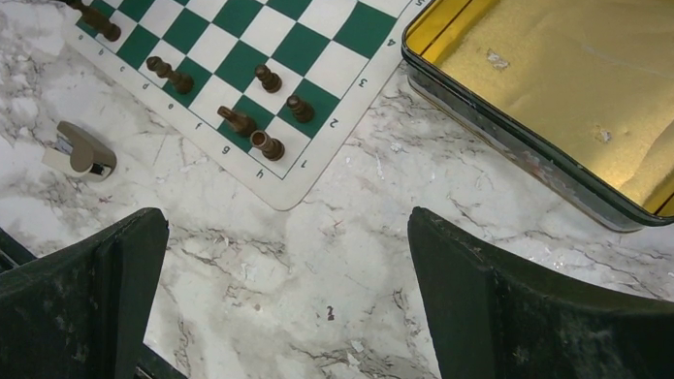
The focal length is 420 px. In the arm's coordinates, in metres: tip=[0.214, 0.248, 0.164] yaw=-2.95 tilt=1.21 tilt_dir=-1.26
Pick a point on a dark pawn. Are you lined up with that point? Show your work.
Dark pawn: at (271, 79)
Where the gripper would land if it went straight down: (365, 258)
Offset right in the image ≈ -0.061 m
Offset up in the image ≈ 0.136 m
Image right, in the arm's axes = (cos(yaw), sin(yaw)) = (cos(-2.95), sin(-2.95)) = (-0.982, -0.190)
Image up, in the arm's axes = (-sin(yaw), cos(yaw)) = (0.190, -0.982)
Move = offset right · image right + offset up · image up = -0.061 · (-0.982, -0.190) + 0.136 · (0.190, -0.982) = (0.086, -0.122) m
Goal = tip + move = (0.214, 0.248) + (0.086, -0.122) = (0.300, 0.126) m
Length of the move = √(0.086² + (-0.122)²) = 0.149 m
Lined up (within 0.02 m)? 0.149 ≥ 0.02, so no
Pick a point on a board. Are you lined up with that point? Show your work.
Board: at (224, 1)
Where the gripper would land if it went straight down: (365, 258)
Offset right in the image ≈ -0.110 m
Offset up in the image ≈ 0.229 m
Image right, in the arm's axes = (cos(yaw), sin(yaw)) = (cos(-2.95), sin(-2.95)) = (-0.982, -0.190)
Image up, in the arm's axes = (-sin(yaw), cos(yaw)) = (0.190, -0.982)
Move = offset right · image right + offset up · image up = -0.110 · (-0.982, -0.190) + 0.229 · (0.190, -0.982) = (0.152, -0.204) m
Goal = tip + move = (0.214, 0.248) + (0.152, -0.204) = (0.366, 0.044) m
Length of the move = √(0.152² + (-0.204)²) = 0.254 m
Lined up (within 0.02 m)? 0.254 ≥ 0.02, so no
